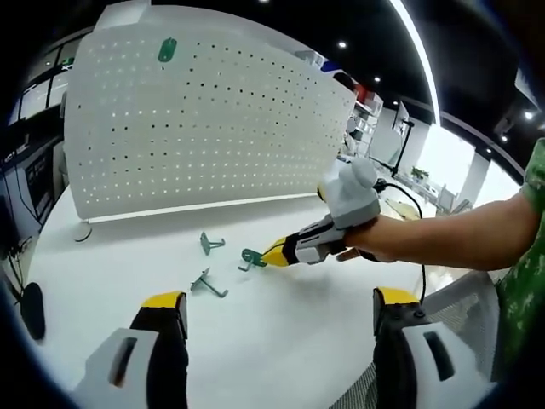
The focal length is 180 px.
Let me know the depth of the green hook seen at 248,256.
28.2cm

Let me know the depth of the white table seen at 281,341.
18.0cm

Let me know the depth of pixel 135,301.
15.8cm

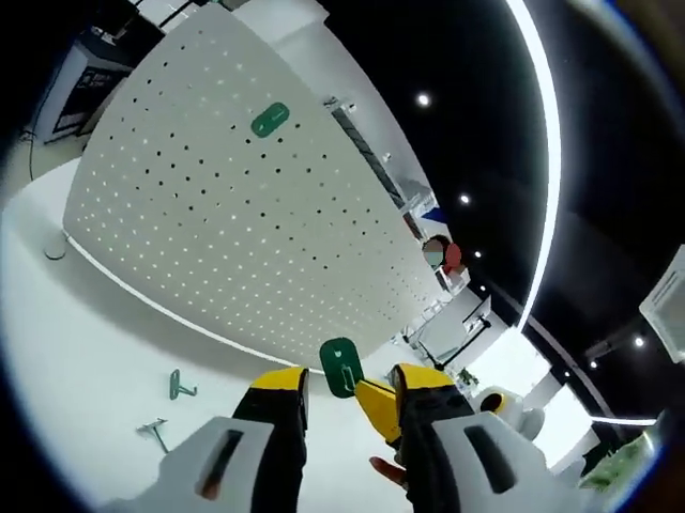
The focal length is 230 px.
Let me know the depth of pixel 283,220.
27.6cm

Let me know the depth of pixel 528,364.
363.9cm

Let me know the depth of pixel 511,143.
177.2cm

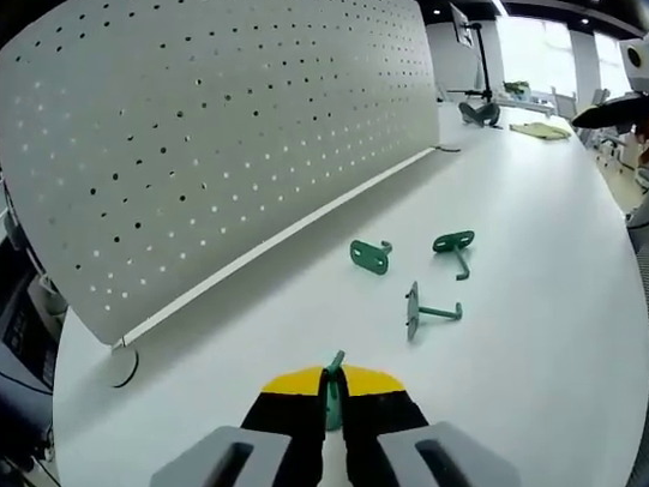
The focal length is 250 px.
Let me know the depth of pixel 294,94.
25.8cm

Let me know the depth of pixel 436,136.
51.6cm

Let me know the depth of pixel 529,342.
12.5cm

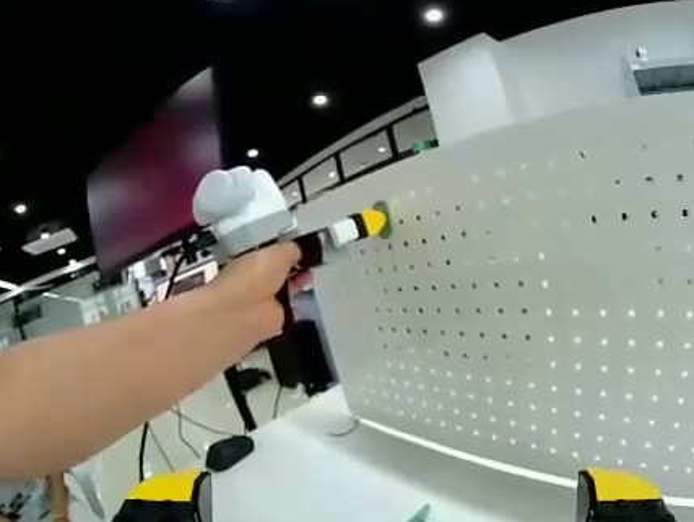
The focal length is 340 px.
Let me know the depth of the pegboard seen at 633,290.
19.7cm

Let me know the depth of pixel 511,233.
27.7cm

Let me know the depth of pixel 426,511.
28.4cm

